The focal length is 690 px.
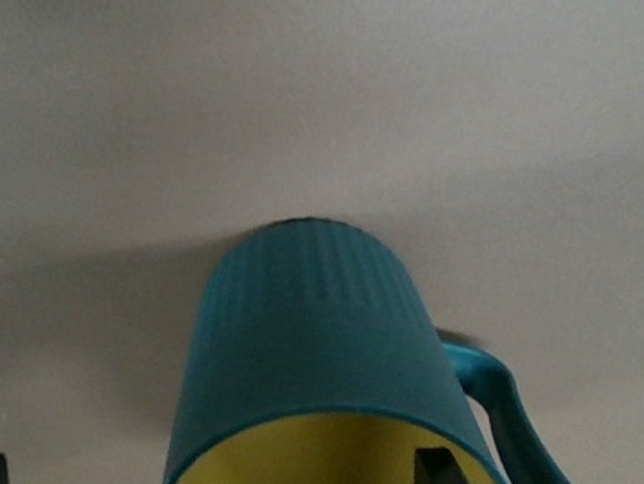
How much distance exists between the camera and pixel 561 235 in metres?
0.229

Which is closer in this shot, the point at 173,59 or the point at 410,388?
the point at 410,388

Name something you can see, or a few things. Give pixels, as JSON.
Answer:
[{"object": "cup", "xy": [310, 440]}]

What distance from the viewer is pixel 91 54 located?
0.189 meters

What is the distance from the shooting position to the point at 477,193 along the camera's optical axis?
0.720ft

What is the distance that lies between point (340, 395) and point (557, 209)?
11.3cm

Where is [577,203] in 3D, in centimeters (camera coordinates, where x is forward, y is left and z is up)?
(22.4, -8.0, 1.2)

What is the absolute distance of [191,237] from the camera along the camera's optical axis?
0.718 feet

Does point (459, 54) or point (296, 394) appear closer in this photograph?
point (296, 394)

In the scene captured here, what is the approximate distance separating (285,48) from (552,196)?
0.096 metres

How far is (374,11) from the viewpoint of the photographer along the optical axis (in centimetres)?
19.1

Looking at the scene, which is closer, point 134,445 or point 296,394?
point 296,394

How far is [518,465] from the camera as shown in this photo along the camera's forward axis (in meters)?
0.210

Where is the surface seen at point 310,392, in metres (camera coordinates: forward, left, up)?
(0.148, 0.003, -0.032)

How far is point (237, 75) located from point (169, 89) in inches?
0.80

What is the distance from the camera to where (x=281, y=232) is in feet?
0.702

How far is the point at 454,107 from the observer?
0.676 ft

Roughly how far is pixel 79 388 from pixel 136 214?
0.242 feet
